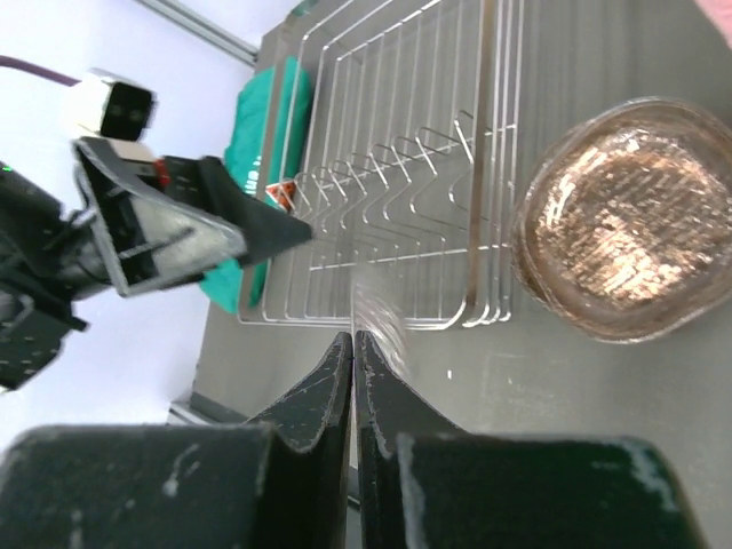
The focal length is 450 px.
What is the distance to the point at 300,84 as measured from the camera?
656mm

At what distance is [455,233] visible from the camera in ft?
1.470

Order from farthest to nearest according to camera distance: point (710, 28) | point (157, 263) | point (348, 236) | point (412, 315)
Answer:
point (348, 236) → point (412, 315) → point (710, 28) → point (157, 263)

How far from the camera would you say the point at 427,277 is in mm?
463

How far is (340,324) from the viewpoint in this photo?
54.6cm

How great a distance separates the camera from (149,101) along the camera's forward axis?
33.4cm

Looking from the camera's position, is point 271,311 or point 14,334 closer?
point 14,334

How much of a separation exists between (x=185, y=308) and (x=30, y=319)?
1.817ft

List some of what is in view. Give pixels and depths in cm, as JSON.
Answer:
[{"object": "table", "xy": [595, 387], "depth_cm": 32.8}]

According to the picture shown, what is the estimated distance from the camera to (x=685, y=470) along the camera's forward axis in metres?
0.281

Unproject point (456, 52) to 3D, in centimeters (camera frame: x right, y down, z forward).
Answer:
(10.0, -25.0, 49.1)

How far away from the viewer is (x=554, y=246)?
33.7cm

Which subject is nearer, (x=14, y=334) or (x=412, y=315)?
(x=14, y=334)

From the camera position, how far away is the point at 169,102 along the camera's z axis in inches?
33.12

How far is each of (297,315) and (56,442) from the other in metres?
0.589

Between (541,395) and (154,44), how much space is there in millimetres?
882

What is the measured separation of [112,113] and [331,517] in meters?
0.340

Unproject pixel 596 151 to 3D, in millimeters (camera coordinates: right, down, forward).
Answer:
(162, -89, 312)
